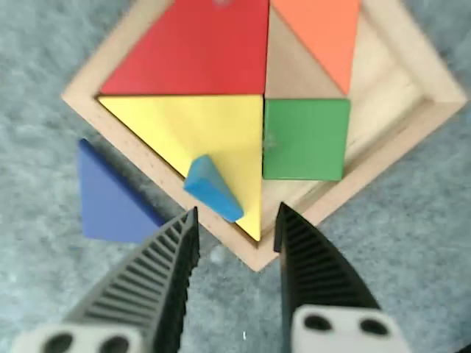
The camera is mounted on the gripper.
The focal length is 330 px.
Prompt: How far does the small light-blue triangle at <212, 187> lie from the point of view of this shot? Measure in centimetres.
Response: 13.6 cm

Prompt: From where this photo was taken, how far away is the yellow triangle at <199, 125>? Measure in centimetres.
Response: 14.3 cm

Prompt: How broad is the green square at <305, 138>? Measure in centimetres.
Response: 3.6 cm

